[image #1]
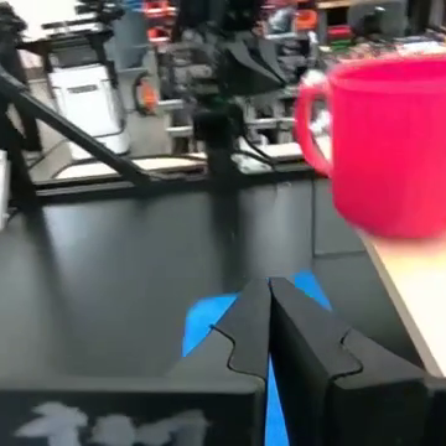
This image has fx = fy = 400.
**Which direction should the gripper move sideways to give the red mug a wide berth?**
left

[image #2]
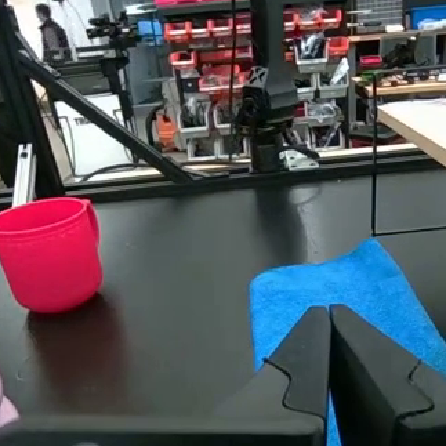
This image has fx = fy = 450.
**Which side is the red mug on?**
left

